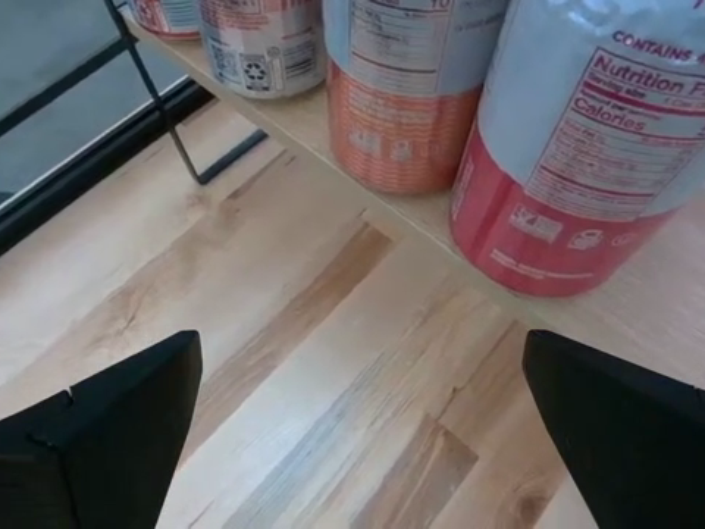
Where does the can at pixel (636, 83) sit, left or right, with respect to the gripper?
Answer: Right
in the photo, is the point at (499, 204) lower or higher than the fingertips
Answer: Higher
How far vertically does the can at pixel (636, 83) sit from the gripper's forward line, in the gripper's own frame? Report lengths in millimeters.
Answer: Up: 59 millimetres
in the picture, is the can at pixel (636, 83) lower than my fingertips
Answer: No
